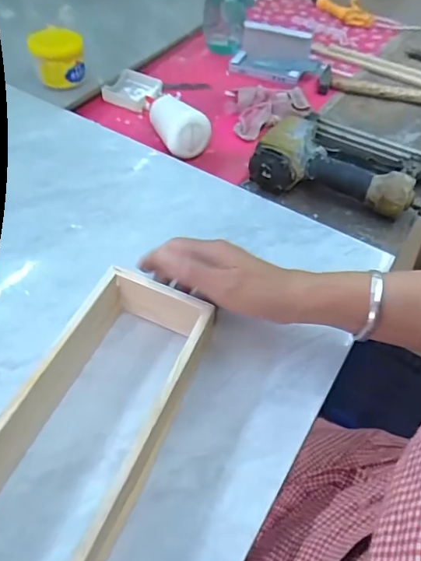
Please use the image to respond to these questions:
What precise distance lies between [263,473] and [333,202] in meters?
0.346

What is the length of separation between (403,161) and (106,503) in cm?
52.7

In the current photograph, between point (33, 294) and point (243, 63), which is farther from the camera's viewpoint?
point (243, 63)

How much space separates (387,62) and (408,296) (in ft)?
2.127

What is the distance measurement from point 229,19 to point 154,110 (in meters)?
0.389

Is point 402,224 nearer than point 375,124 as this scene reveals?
Yes

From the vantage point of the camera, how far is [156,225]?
0.508 m

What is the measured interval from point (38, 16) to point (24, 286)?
0.725 metres

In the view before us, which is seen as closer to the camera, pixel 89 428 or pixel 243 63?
pixel 89 428

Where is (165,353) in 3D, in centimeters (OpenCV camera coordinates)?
(-4.2, 6.8, 40.4)

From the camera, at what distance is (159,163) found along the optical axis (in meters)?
0.573

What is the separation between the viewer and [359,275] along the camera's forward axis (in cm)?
36.4

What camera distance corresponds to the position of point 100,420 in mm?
364

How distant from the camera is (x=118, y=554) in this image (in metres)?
0.304

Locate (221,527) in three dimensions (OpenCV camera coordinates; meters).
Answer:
(0.008, 0.181, 0.319)

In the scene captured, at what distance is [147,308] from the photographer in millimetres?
409

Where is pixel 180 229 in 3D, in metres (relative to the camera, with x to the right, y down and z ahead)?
(-0.035, -0.060, 0.507)

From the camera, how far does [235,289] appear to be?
0.353 metres

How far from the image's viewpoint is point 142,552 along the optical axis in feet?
1.005

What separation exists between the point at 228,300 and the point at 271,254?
0.151 metres

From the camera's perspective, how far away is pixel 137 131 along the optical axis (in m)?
0.660

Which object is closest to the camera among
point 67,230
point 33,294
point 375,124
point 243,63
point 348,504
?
point 348,504

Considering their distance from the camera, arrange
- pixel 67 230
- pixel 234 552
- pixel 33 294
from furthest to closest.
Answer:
pixel 67 230, pixel 33 294, pixel 234 552
